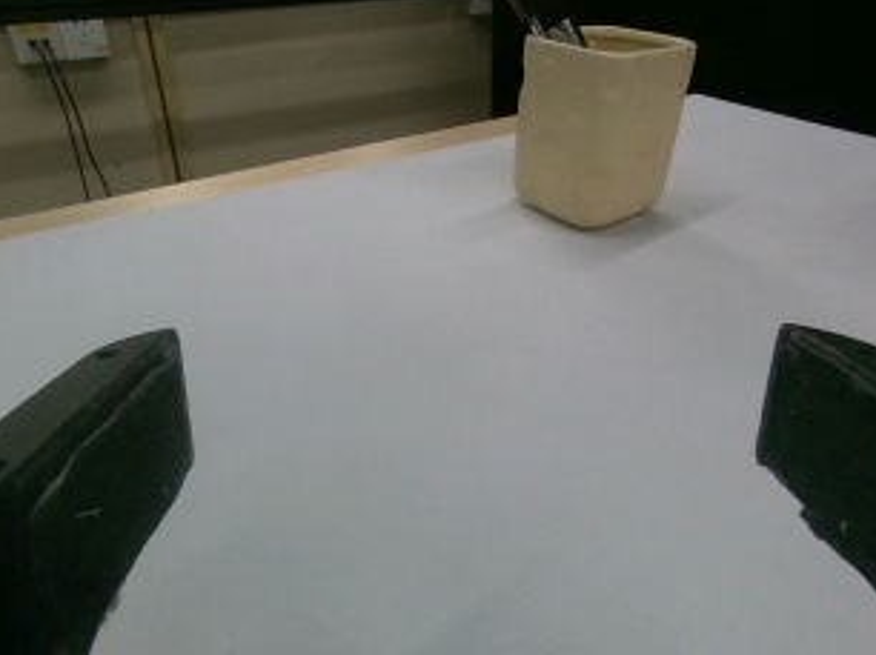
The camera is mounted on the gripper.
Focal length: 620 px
Side to side, the width of the cream square cup is about 9.4 centimetres.
The cream square cup lies at roughly 34.6 centimetres from the camera.
